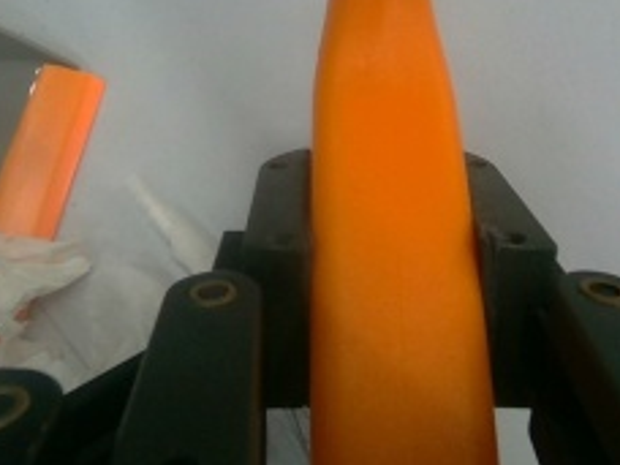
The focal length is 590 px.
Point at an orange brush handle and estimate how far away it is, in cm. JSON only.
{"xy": [403, 392], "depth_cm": 7.3}
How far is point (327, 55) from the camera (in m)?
0.107
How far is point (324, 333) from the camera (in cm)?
7.9
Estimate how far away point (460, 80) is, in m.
0.167
